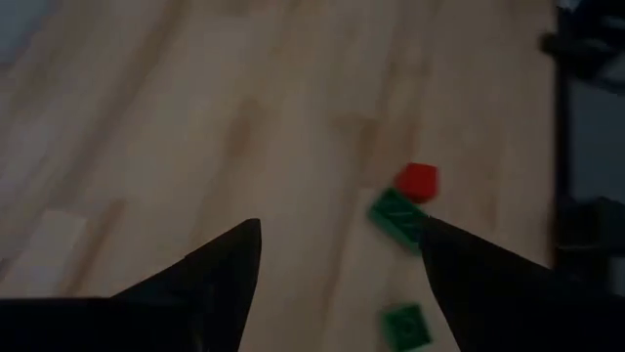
<question>With respect to the small red block at 417,177, does the green plastic brick at 404,328 appear down or up in the frame?</question>
<answer>down</answer>
<question>Hey, can you tell whether the gripper is left or right of the green plastic brick at 404,328 in this picture?</question>
<answer>left</answer>
<question>For lining up with the small red block at 417,177, which lateral direction is correct for the gripper?</question>
<answer>right</answer>
